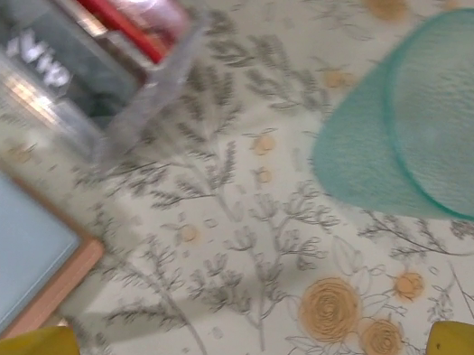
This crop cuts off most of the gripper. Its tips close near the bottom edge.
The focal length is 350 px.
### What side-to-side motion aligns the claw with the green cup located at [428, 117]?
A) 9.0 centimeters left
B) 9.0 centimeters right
B

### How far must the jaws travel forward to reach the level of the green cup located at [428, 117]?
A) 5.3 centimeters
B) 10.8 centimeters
B

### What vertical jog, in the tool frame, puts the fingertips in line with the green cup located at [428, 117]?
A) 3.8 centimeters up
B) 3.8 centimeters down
A

